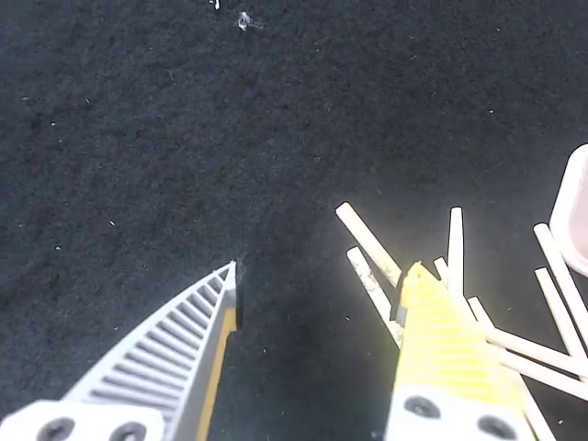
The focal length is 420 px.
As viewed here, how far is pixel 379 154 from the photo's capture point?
0.196 metres

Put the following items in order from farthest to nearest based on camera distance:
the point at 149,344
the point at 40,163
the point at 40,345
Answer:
the point at 40,163, the point at 40,345, the point at 149,344

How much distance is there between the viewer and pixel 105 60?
0.196 meters

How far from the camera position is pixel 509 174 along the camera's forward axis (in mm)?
200

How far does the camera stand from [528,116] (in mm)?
213

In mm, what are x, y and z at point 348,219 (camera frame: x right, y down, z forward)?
(28, 2, 183)

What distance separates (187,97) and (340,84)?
74 mm

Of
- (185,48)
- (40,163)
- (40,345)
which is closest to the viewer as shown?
(40,345)

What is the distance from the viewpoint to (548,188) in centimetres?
19.9

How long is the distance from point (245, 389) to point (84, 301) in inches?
2.71

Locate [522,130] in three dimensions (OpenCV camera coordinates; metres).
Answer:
(0.119, -0.042, 0.210)

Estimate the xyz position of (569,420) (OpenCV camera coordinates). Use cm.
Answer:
(11.2, 8.0, 16.2)

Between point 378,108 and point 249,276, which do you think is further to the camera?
point 378,108

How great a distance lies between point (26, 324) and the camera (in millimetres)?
154

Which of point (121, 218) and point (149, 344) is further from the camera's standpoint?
point (121, 218)

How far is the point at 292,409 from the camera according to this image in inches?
6.08

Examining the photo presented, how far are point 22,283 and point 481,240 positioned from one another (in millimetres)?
189

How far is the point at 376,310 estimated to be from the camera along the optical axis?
0.171 meters

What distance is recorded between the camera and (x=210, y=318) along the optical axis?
0.361 feet

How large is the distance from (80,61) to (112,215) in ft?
0.258

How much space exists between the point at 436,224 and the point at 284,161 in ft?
0.242

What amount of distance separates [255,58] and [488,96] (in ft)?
0.393

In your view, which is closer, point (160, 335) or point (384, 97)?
point (160, 335)
